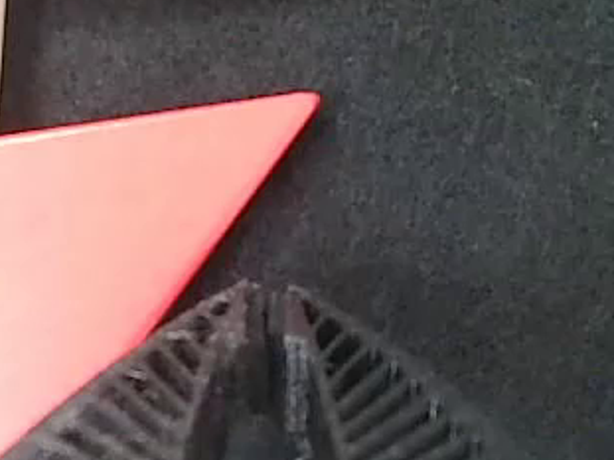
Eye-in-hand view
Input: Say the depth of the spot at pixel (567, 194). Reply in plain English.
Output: The camera is separated from the spot at pixel (567, 194) by 14.2 cm.
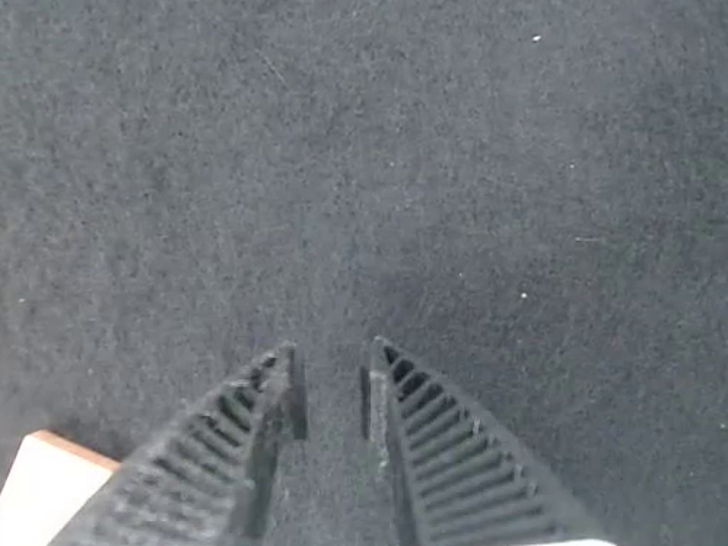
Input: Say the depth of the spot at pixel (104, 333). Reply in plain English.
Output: The camera is separated from the spot at pixel (104, 333) by 15.6 cm.
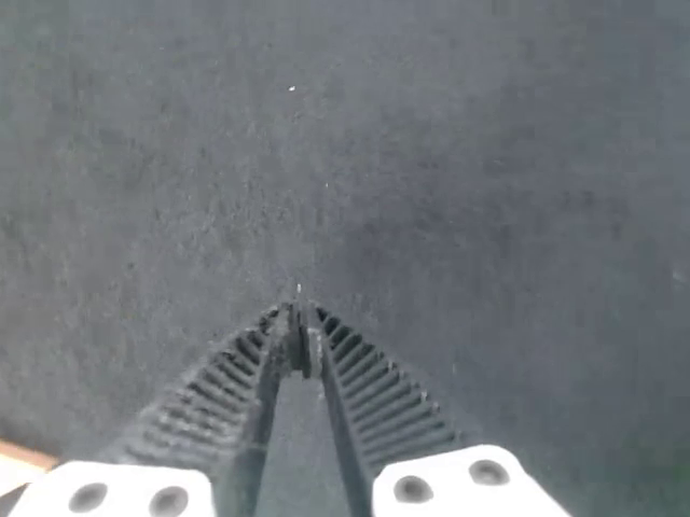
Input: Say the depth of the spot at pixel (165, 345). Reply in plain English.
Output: The camera is separated from the spot at pixel (165, 345) by 15.7 cm.
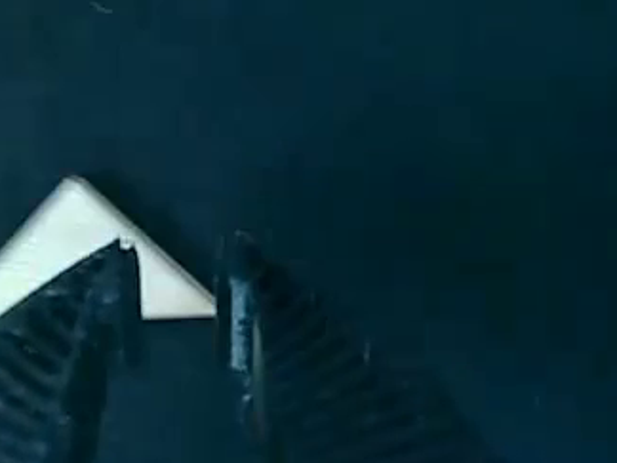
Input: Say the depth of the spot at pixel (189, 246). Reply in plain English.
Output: The camera is separated from the spot at pixel (189, 246) by 15.7 cm.
